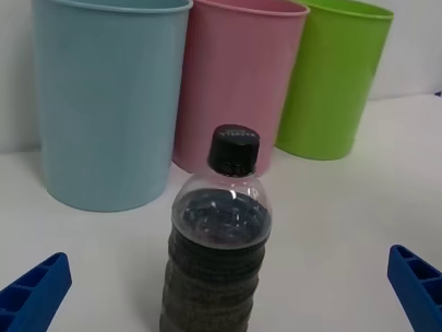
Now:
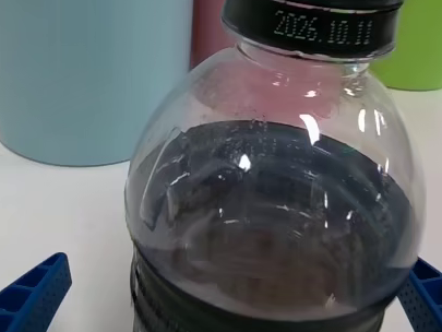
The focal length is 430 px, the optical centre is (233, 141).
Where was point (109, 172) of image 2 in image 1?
[125, 214]
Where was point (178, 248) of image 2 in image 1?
[193, 229]
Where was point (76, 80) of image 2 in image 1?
[112, 159]
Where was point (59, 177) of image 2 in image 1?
[94, 217]
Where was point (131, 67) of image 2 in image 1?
[143, 151]
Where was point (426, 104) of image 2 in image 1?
[330, 170]
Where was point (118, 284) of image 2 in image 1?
[139, 275]
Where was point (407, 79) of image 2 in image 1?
[318, 152]
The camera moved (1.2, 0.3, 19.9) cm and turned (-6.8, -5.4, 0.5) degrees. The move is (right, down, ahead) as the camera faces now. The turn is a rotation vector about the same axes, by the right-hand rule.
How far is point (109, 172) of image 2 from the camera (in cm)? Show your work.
In image 1: (125, 214)
Lens distortion: small
Corrected for the turn = (125, 214) rotated by (6.8, 5.4, -0.5) degrees = (169, 162)
Shift in x = 169 − 109 = 60 px
Pixels from centre = 169 − 233 = -64 px
Depth = (focal length × move right − pixels from centre × move ahead) ÷ shift = (430 × 1.2 − (-64) × 19.9) ÷ 60 = (516 − (-1273.6)) ÷ 60 = 1789.6 ÷ 60 = 29.8 cm
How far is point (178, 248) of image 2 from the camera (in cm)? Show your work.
In image 1: (193, 229)
Lens distortion: small
Corrected for the turn = (193, 229) rotated by (6.8, 5.4, -0.5) degrees = (235, 177)
Shift in y = 177 − 248 = -71 px
Pixels from centre = 177 − 141 = 36 px
Depth = (focal length × move down − pixels from centre × move ahead) ÷ shift = (430 × 0.3 − 36 × 19.9) ÷ (-71) = (129 − 716.4) ÷ (-71) = -587.4 ÷ (-71) = 8.3 cm
